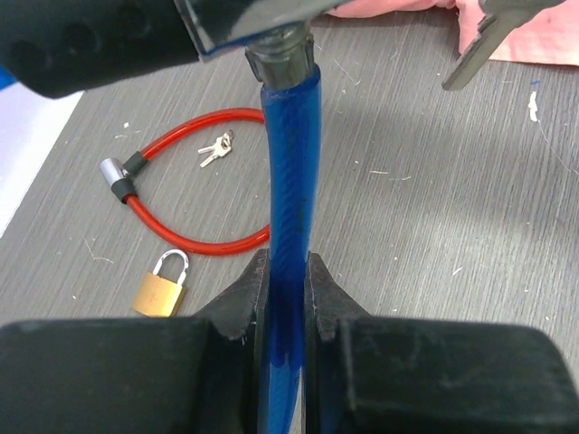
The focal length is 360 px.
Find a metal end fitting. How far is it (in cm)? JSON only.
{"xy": [115, 175], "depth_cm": 40.4}
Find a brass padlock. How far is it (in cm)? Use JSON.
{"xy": [159, 296], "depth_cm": 34.7}
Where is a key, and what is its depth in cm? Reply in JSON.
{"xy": [220, 148], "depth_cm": 40.1}
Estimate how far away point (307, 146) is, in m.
0.088
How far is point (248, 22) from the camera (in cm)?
6.4
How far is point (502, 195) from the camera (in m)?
0.306
